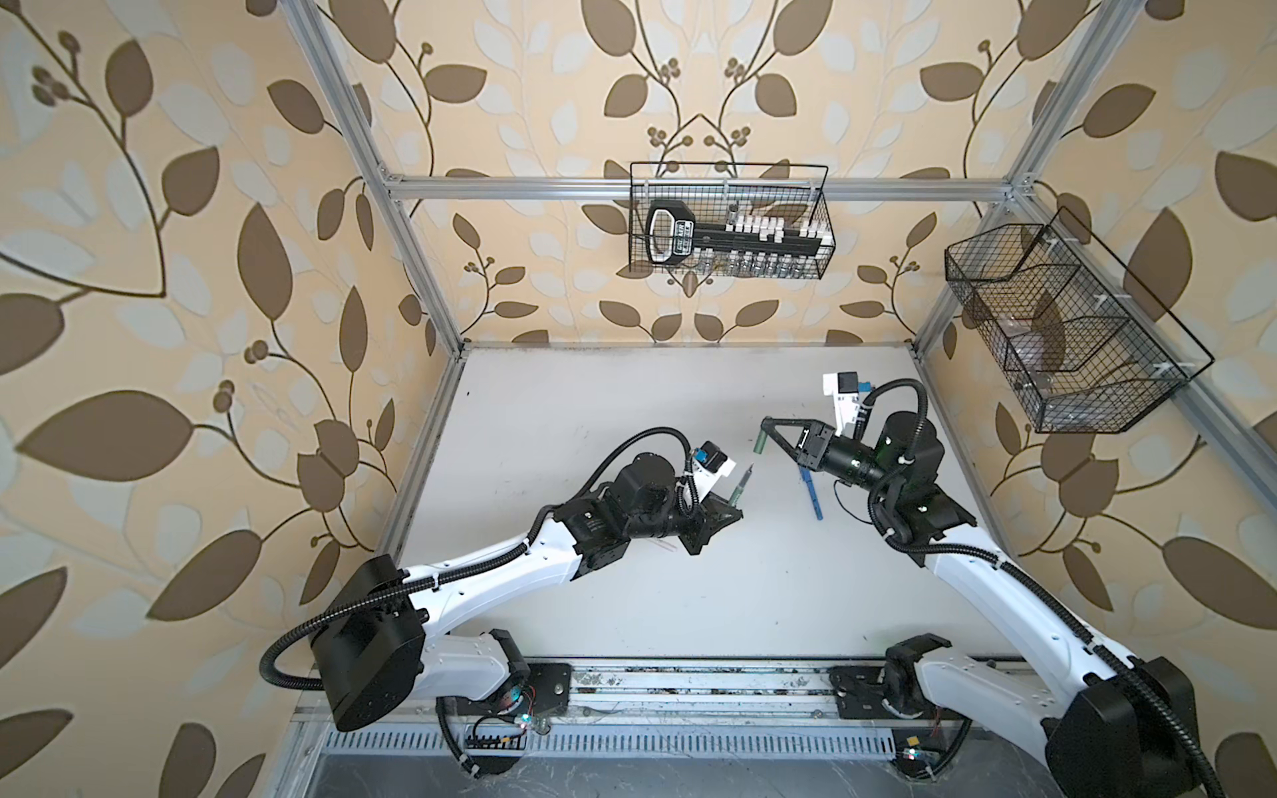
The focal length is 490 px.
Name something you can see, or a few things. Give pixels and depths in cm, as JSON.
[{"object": "side wire basket", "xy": [1077, 364], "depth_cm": 75.5}, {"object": "back wire basket", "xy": [731, 235], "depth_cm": 84.0}, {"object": "black tool with sockets", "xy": [750, 244], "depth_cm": 84.3}]
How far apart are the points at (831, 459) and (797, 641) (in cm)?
36.1
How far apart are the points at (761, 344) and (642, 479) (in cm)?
75.4
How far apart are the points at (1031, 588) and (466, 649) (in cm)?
61.1
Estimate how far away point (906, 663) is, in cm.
64.9
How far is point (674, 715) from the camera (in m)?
0.735
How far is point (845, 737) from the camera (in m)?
0.716
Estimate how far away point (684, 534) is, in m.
0.669
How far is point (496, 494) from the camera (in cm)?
97.8
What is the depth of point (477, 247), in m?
1.051
